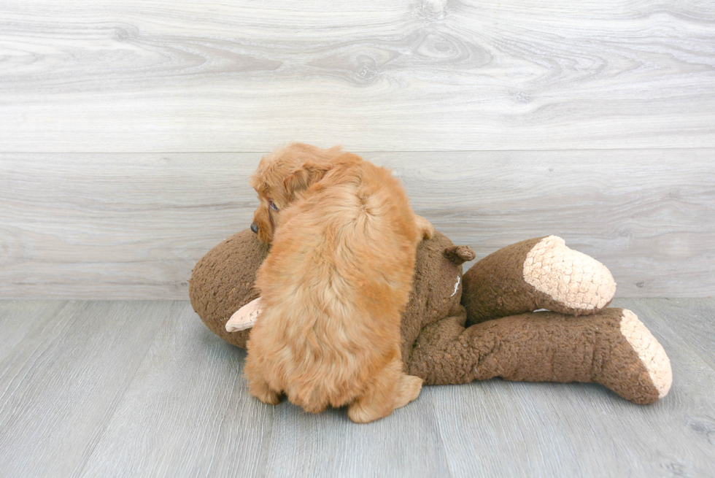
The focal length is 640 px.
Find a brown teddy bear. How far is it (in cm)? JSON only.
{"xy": [484, 309], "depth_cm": 70.9}
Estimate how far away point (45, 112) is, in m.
0.794
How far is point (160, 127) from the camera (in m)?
0.790
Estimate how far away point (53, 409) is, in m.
0.649
